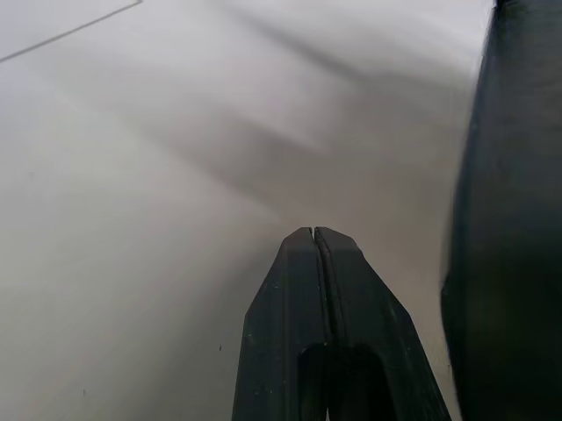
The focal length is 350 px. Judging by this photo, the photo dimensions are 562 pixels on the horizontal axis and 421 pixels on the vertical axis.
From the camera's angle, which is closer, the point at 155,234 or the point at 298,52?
the point at 155,234

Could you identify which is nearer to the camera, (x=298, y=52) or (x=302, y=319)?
(x=302, y=319)

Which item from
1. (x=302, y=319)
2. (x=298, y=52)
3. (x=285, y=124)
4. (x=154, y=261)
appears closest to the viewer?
(x=302, y=319)

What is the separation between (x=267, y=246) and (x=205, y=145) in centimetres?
4.3

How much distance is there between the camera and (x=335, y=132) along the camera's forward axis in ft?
0.459

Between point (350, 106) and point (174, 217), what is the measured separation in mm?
95

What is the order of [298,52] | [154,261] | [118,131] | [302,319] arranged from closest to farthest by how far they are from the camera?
[302,319] → [154,261] → [118,131] → [298,52]

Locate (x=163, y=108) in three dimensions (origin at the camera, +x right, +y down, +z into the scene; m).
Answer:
(-0.041, -0.037, 0.122)

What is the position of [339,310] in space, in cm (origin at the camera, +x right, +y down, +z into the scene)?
(1.1, 1.8, 6.3)

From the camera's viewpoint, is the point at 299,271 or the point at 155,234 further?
the point at 155,234

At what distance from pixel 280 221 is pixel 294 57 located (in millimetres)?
95

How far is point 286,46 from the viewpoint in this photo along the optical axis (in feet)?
0.551

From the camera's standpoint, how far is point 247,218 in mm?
106

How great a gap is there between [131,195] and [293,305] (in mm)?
63

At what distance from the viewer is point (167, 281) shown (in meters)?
0.088

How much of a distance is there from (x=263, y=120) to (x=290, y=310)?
0.293 feet

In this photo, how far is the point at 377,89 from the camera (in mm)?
166

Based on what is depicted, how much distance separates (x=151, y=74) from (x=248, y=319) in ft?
0.350

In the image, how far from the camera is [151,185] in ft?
0.341

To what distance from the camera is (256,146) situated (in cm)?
12.5

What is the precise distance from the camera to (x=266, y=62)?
15.6 centimetres

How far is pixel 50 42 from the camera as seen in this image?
0.126 m

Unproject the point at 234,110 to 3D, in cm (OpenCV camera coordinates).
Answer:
(-1.7, -3.9, 13.3)
